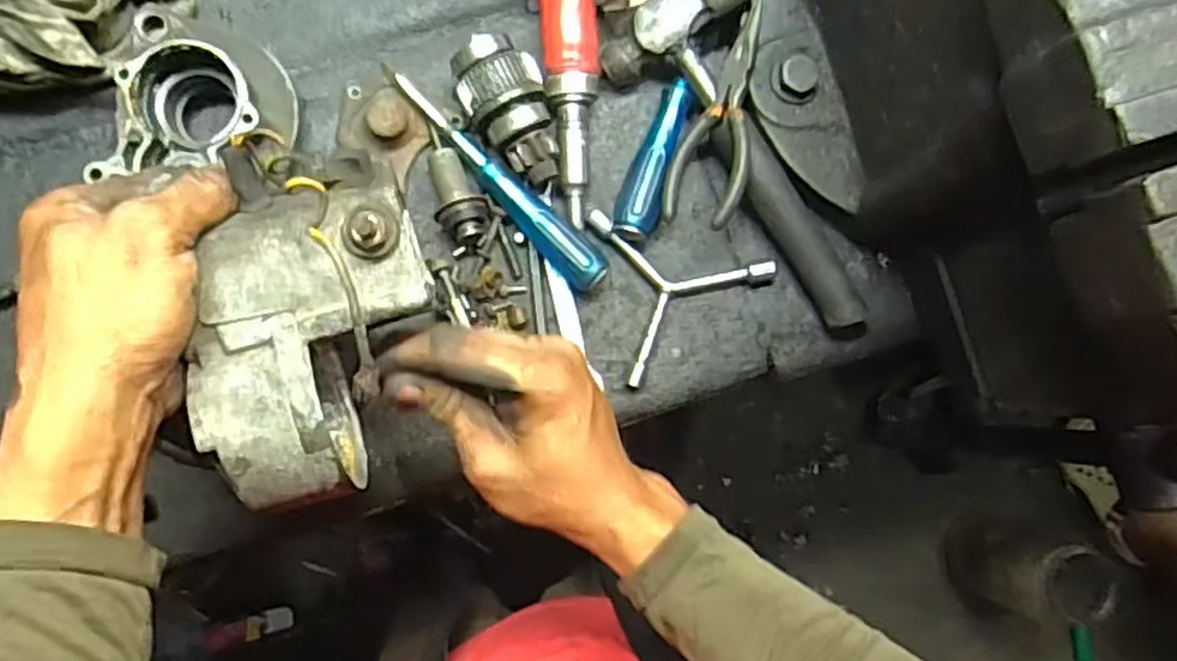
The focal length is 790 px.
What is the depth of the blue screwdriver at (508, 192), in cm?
50.4
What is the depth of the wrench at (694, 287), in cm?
51.8
